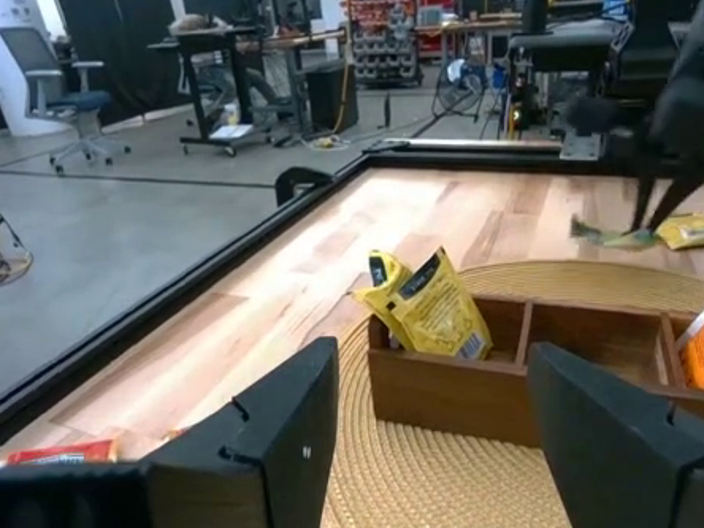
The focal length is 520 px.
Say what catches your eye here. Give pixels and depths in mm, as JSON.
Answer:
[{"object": "yellow sachet", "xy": [432, 305], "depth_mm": 285}]

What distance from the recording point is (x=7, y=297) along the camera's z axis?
2457 millimetres

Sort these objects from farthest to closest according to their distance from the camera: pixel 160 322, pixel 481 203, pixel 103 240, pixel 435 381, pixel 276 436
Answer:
pixel 103 240 → pixel 481 203 → pixel 160 322 → pixel 435 381 → pixel 276 436

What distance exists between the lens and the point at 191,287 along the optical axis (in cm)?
45.0

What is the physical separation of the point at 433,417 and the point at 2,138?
614.9cm

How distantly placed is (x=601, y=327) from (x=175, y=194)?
352.1cm

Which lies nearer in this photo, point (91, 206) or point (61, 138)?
point (91, 206)

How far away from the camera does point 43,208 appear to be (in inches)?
140.48

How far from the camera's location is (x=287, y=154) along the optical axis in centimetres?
408.9

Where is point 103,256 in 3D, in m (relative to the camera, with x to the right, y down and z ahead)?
(-1.263, -0.039, 2.727)

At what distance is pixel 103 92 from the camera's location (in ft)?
14.988

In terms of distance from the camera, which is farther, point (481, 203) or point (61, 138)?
point (61, 138)

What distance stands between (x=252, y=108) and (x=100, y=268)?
2510 mm

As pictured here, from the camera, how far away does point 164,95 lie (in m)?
5.049

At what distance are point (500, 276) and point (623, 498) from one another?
14.94 inches

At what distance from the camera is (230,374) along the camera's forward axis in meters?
0.342

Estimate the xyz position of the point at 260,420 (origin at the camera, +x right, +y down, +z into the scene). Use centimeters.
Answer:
(-1.2, 2.1, 6.9)

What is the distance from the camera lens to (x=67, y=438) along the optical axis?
0.305 metres
